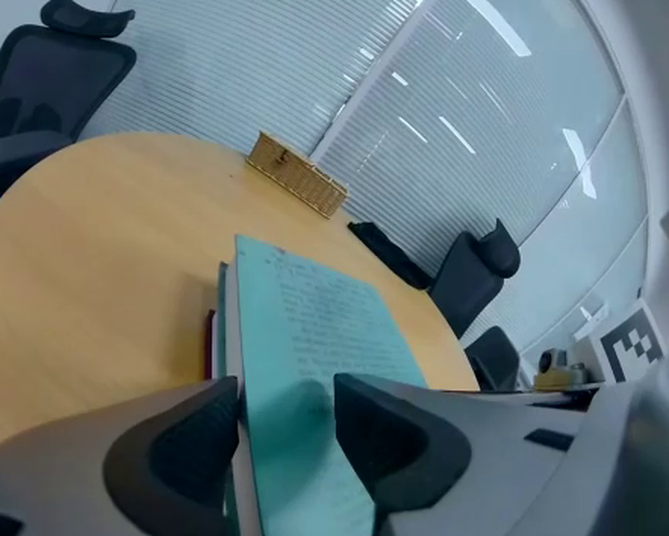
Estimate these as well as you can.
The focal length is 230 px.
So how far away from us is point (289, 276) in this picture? 12.9 cm.
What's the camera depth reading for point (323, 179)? 59.4 cm.
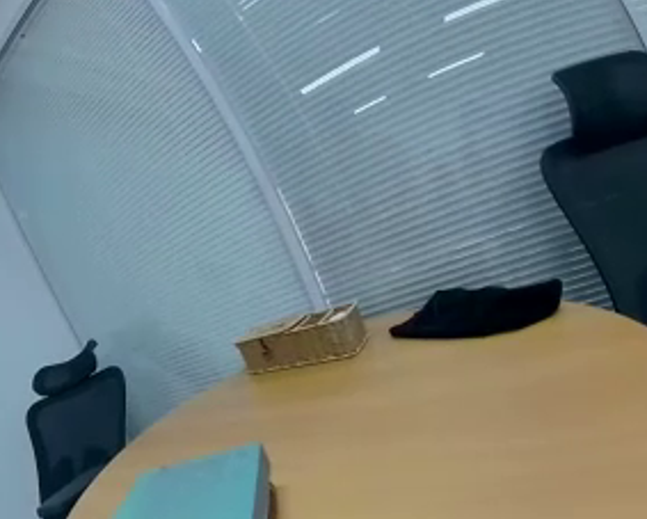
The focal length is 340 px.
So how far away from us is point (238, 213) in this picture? 101.6 cm.
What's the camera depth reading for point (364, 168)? 94.6 cm.
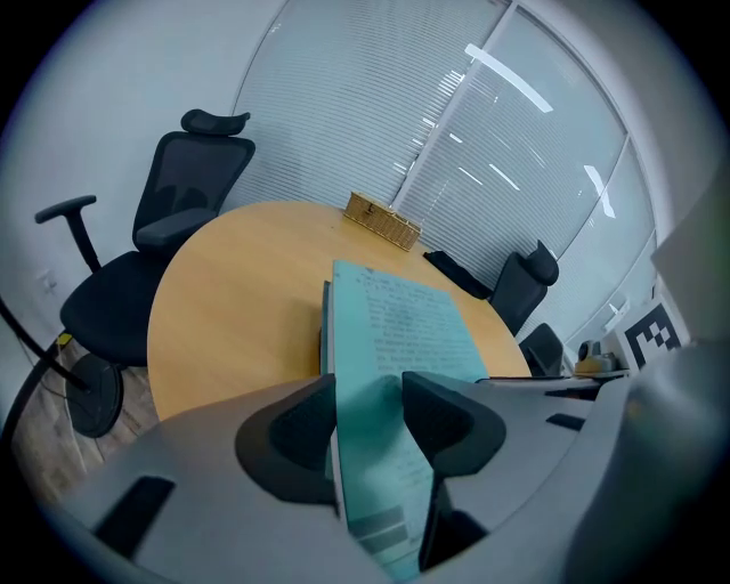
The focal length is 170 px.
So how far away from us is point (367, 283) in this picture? 13.5 cm.
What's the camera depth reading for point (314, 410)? 6.5 cm.
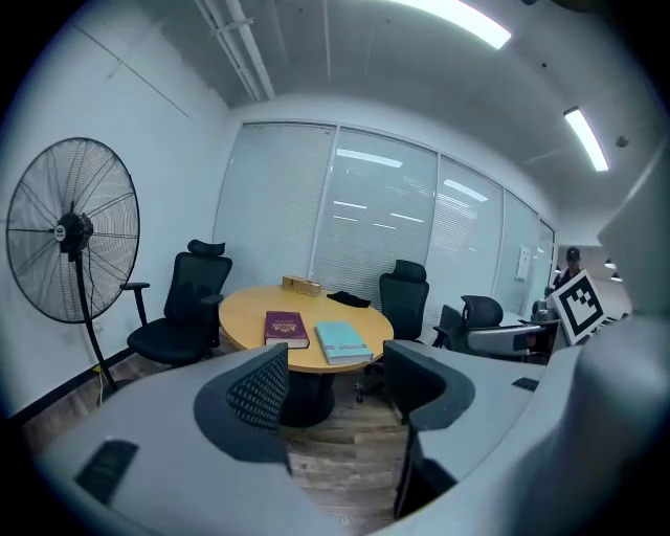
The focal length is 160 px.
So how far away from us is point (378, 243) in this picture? 137.5 cm.
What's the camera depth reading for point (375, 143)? 126.1 cm.
